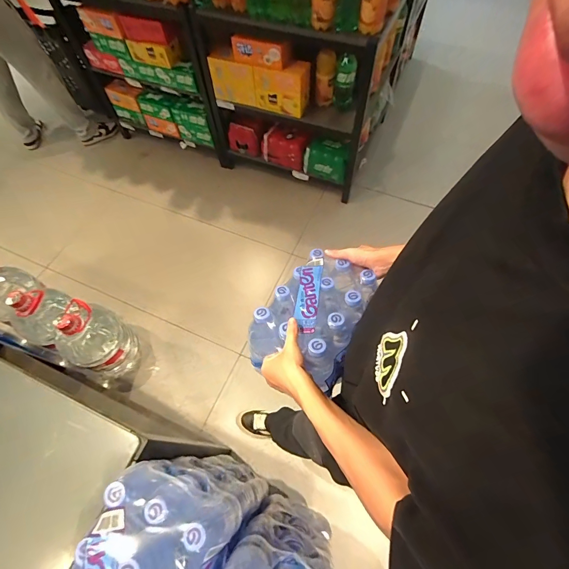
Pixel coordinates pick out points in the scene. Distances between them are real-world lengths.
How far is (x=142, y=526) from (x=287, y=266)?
53.38 inches

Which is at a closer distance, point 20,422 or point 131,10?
point 20,422

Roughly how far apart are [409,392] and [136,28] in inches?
70.67

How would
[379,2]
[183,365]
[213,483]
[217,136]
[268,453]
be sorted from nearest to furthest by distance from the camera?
1. [213,483]
2. [379,2]
3. [268,453]
4. [183,365]
5. [217,136]

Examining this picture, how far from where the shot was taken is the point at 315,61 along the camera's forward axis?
1.34 m

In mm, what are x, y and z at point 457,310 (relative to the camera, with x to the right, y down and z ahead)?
(108, 16, 207)

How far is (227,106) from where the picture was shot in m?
1.61

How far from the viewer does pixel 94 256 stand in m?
1.68

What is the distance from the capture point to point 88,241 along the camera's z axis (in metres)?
1.71

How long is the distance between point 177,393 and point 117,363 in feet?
0.91

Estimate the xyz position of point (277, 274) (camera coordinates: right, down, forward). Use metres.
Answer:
(-0.036, -0.052, 1.704)

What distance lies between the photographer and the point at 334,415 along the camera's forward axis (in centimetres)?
45.8

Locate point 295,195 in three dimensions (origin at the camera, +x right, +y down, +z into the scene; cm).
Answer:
(6.0, -50.2, 186.7)

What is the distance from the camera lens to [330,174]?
1687 mm

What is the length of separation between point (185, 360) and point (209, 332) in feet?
0.53

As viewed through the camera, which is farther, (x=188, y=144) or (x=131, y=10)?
(x=188, y=144)

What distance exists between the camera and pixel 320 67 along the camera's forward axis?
4.475 feet

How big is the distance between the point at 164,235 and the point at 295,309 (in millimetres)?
1373

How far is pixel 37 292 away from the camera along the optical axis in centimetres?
126.0

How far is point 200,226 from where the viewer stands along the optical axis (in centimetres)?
181.7

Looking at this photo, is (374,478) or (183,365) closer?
(374,478)

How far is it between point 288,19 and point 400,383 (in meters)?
1.42

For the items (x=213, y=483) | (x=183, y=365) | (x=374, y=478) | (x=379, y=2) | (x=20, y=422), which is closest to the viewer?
(x=374, y=478)
